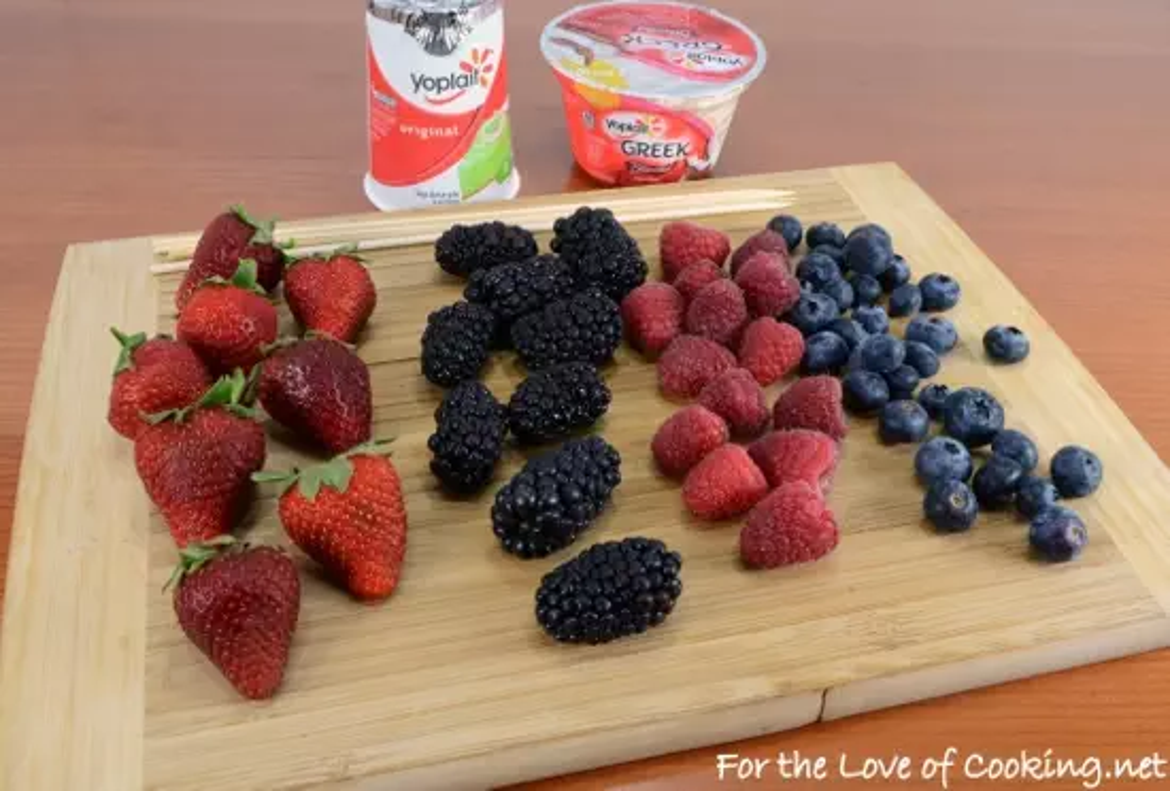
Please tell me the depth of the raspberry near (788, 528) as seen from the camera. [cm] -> 44.9 cm
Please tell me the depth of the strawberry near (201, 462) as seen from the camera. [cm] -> 44.8 cm
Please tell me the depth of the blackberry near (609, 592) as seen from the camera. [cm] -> 42.7 cm
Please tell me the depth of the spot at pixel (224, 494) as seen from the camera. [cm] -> 45.2 cm
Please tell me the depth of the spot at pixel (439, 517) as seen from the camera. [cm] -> 46.9 cm
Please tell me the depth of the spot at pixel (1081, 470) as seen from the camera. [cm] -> 47.3 cm
